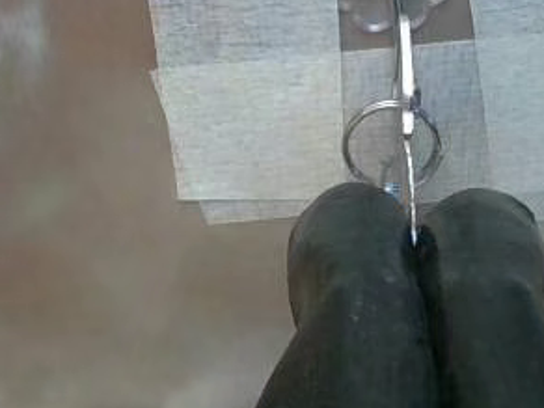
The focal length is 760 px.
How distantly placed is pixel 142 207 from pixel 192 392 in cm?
5.0

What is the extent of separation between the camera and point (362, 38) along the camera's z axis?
0.447 ft

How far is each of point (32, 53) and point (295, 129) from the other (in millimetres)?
49

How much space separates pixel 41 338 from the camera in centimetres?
17.1

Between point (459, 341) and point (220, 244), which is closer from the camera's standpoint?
point (459, 341)

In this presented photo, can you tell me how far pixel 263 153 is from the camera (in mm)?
148

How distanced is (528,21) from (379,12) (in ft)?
0.091

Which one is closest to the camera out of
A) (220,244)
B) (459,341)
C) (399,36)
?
(459,341)

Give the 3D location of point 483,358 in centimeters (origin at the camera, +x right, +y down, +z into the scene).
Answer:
(1.9, 1.4, 6.7)

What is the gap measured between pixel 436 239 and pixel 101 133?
0.240ft

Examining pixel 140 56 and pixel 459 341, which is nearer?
pixel 459 341

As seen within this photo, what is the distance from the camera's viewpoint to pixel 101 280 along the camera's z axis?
0.536ft

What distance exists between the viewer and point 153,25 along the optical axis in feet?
0.448

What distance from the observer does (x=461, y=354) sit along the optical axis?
6.8 cm

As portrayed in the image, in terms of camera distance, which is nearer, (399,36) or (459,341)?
(459,341)

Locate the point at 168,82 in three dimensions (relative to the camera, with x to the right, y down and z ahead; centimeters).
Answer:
(-1.9, -2.2, 14.2)

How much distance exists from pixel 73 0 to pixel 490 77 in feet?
0.252

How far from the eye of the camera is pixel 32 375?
0.176 metres

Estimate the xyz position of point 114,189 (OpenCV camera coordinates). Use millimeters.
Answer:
(-31, -3, 153)

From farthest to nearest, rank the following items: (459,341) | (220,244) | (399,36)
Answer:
1. (220,244)
2. (399,36)
3. (459,341)

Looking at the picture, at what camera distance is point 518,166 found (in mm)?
148

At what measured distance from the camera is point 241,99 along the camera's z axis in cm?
14.3

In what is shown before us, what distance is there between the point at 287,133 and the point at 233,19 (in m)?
0.024
